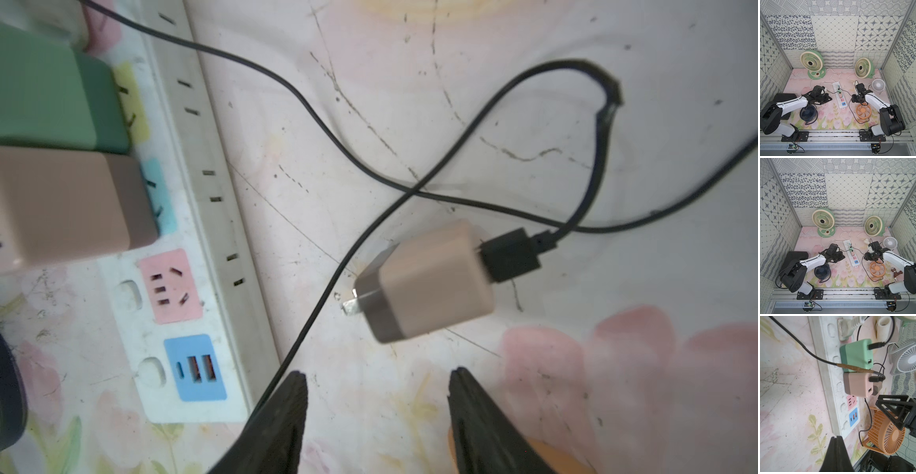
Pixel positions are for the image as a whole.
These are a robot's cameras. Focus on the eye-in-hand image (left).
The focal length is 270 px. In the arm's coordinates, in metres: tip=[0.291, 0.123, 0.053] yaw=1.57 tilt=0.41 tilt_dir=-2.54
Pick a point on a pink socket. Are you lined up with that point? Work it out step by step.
Pink socket: pixel (169, 286)
Spot straight below the gripper: (397, 330)
Offset right in the image ≈ -0.112 m
Offset up in the image ≈ 0.021 m
Image right, in the arm's axes = (cos(yaw), sin(yaw)) = (cos(1.57), sin(1.57)) = (0.001, 1.000)
Image up, in the arm's axes = (-sin(yaw), cos(yaw)) = (-1.000, 0.001)
Move = offset right × image right + offset up × image up = -0.112 × (0.001, 1.000) + 0.021 × (-1.000, 0.001) = (-0.021, -0.112) m
Target = tip + move = (0.291, 0.123) + (-0.021, -0.112) = (0.270, 0.011) m
Length of the move = √((-0.021)² + (-0.112)²) = 0.114 m
Lined up (within 0.02 m)? 0.114 ≥ 0.02, so no
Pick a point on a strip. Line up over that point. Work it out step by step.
Strip: pixel (213, 230)
Spot straight below the gripper: (397, 330)
Offset right in the image ≈ -0.088 m
Offset up in the image ≈ 0.048 m
Image right, in the arm's axes = (cos(yaw), sin(yaw)) = (cos(1.57), sin(1.57)) = (0.001, 1.000)
Image up, in the arm's axes = (-sin(yaw), cos(yaw)) = (-1.000, 0.001)
Move = offset right × image right + offset up × image up = -0.088 × (0.001, 1.000) + 0.048 × (-1.000, 0.001) = (-0.048, -0.088) m
Target = tip + move = (0.291, 0.123) + (-0.048, -0.088) = (0.243, 0.035) m
Length of the move = √((-0.048)² + (-0.088)²) = 0.100 m
Lined up to begin with (within 0.02 m)? 0.100 ≥ 0.02, so no
